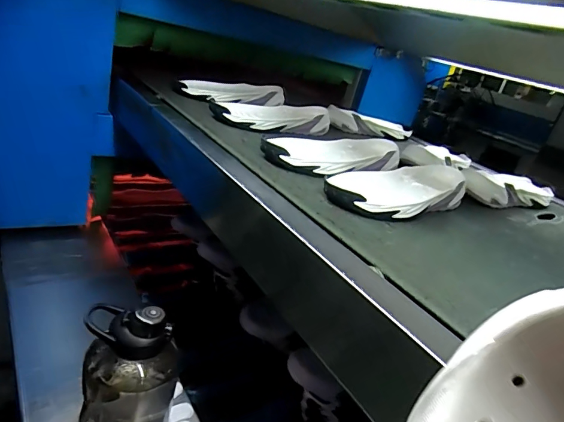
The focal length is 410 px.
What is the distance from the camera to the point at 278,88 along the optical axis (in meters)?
0.756

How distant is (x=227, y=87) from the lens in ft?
2.277

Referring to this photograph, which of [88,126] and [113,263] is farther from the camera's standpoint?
[113,263]

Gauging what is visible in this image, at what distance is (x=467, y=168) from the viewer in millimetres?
636

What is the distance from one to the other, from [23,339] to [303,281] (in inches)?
18.29

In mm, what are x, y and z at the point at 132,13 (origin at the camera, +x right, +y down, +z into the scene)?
(-194, -256, 528)

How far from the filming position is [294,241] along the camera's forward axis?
1.562 feet

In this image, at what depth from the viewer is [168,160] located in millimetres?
572

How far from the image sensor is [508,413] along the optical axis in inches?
5.96

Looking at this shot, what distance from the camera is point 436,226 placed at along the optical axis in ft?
1.685

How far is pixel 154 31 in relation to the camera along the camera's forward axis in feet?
1.945

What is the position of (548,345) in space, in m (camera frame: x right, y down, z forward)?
(0.100, 0.051, 0.153)

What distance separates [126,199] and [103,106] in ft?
1.237

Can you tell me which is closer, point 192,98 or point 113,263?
point 192,98

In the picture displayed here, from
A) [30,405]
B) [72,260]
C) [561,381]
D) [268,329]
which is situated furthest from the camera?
[72,260]

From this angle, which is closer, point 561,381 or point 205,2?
point 561,381

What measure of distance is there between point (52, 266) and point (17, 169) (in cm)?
24.2

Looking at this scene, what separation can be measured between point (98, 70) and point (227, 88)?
20.3cm

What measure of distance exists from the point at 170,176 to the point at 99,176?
30.5 cm

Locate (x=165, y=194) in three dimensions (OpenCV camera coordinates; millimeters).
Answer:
(-301, -43, 1057)

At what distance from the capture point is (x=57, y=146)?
0.775 metres

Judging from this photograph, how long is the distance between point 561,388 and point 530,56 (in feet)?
2.819

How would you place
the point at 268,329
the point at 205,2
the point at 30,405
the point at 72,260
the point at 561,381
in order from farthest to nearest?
the point at 72,260 → the point at 268,329 → the point at 30,405 → the point at 205,2 → the point at 561,381
